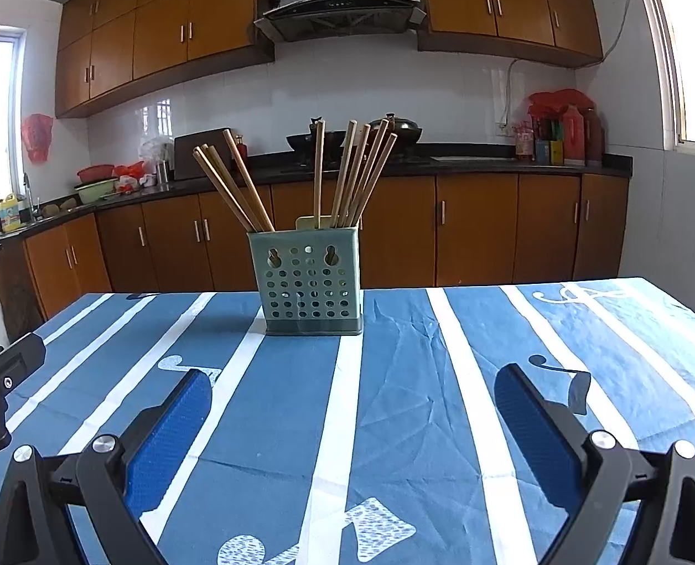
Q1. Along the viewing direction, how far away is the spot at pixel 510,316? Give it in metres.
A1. 0.5

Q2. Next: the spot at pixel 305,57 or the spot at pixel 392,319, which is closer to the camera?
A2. spot at pixel 392,319

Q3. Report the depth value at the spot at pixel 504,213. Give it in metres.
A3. 1.5

